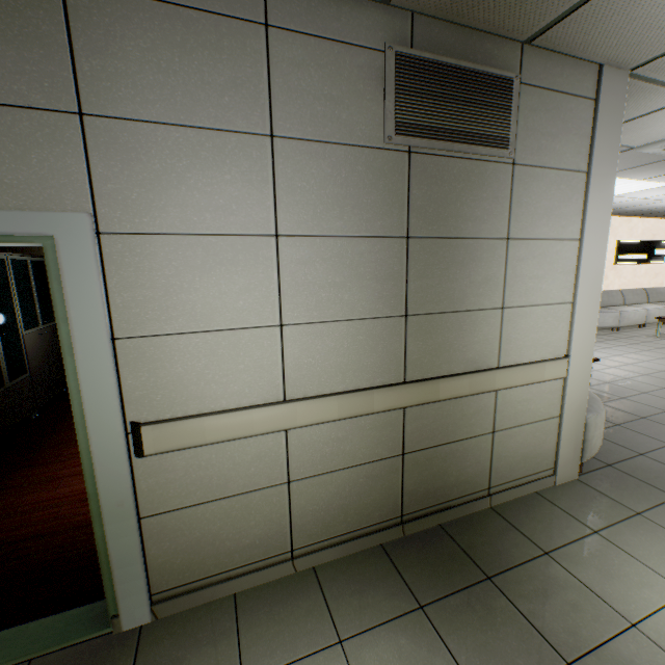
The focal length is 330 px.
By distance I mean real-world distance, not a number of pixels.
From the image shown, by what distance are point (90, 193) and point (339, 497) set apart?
216 cm

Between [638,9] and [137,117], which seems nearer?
[137,117]

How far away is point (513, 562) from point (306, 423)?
168 centimetres

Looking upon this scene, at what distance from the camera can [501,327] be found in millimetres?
2451

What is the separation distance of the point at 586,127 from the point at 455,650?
135 inches

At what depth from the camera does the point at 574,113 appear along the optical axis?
7.72ft

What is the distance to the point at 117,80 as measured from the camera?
1.44 metres

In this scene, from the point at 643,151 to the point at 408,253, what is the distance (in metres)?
4.17

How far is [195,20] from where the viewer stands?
150 cm

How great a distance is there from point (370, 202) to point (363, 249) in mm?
275

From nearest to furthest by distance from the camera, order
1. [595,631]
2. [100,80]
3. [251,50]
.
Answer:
[100,80] < [251,50] < [595,631]

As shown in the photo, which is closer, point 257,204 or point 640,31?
point 257,204

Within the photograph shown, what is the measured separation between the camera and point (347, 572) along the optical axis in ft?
7.06

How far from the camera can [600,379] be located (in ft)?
18.4

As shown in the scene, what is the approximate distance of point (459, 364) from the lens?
237 centimetres

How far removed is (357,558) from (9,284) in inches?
204

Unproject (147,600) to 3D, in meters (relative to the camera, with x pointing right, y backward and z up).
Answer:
(-1.03, -1.84, -1.48)

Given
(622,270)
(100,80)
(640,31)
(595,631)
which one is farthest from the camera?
(622,270)

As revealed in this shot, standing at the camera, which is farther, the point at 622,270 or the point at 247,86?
the point at 622,270

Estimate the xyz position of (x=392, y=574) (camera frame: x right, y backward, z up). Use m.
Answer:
(0.38, -2.13, -1.55)

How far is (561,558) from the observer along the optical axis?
221 centimetres

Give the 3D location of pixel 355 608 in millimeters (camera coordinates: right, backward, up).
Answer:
(135, -1919, -1592)

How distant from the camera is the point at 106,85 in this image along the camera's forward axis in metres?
1.43
